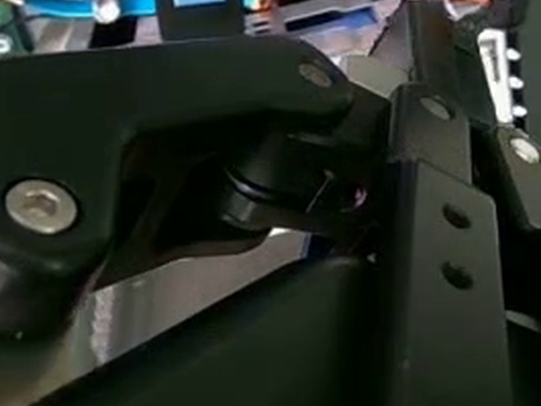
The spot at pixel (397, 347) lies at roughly 3 in from the camera.
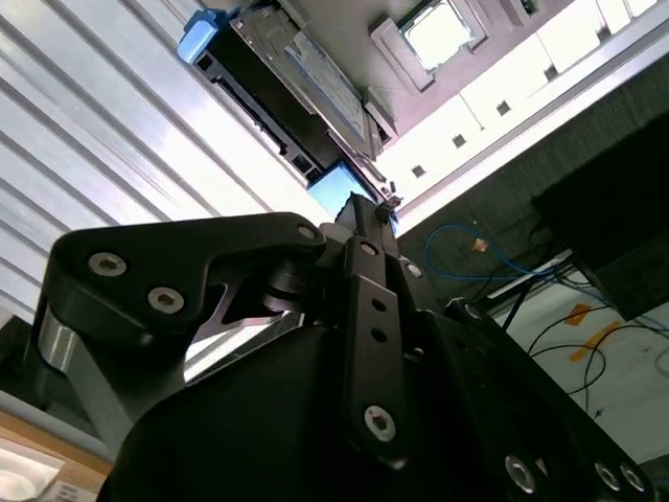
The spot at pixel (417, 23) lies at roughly 11 in from the camera.
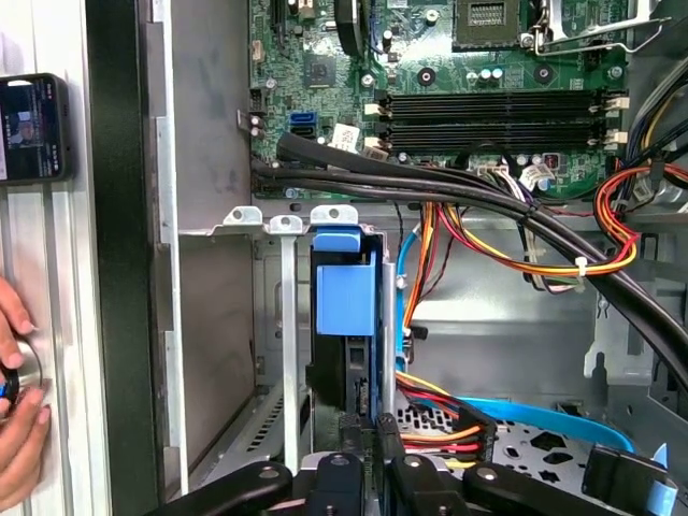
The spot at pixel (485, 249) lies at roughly 9 in from the camera.
